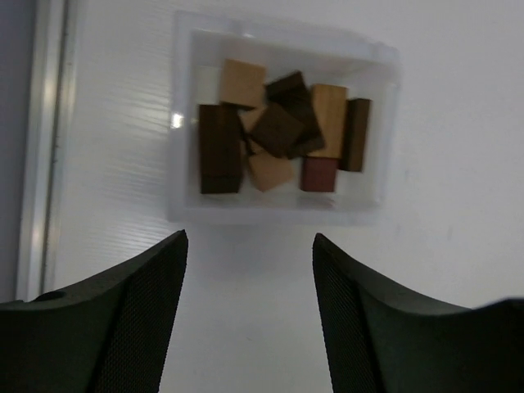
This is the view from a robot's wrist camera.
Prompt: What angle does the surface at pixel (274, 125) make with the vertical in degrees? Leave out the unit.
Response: 83

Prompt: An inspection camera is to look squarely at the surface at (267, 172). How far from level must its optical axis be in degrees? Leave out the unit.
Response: 83

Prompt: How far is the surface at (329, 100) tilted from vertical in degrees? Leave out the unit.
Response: 84

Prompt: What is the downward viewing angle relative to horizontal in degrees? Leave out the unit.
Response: 73

